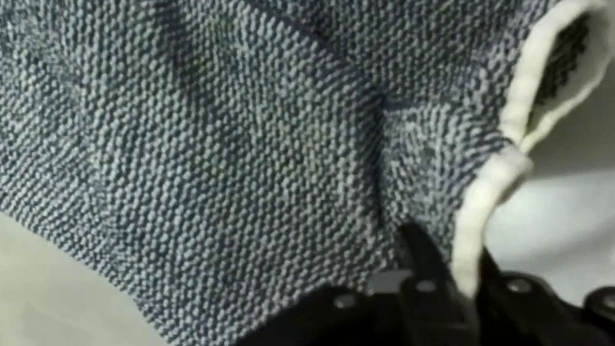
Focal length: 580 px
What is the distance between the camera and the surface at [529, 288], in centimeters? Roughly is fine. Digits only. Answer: 12
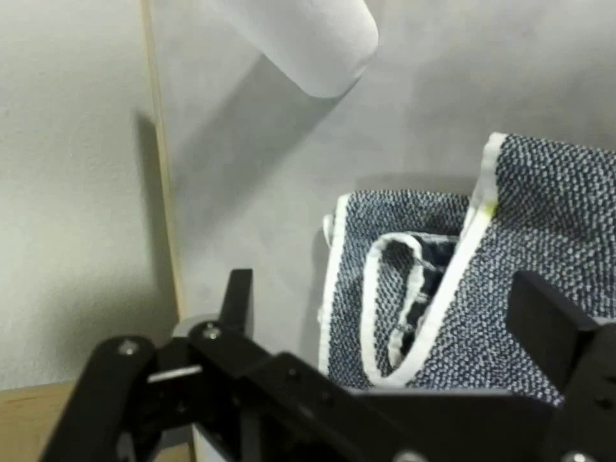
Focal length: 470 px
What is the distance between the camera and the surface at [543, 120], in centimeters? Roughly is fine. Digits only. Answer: 31
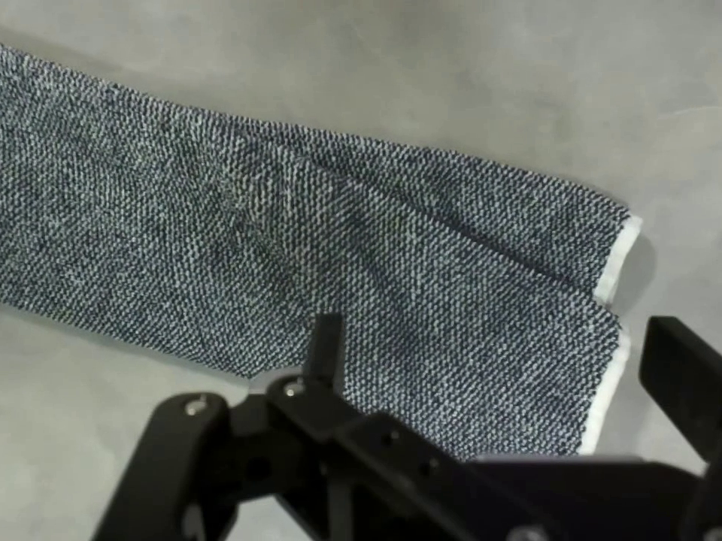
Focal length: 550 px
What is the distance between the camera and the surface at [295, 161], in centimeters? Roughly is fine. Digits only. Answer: 27
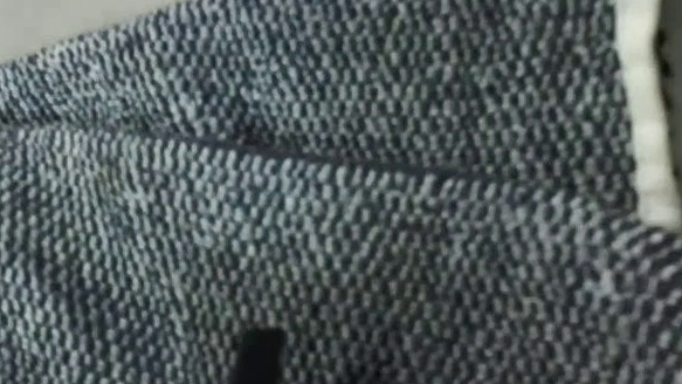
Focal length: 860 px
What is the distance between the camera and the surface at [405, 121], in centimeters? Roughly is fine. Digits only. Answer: 18
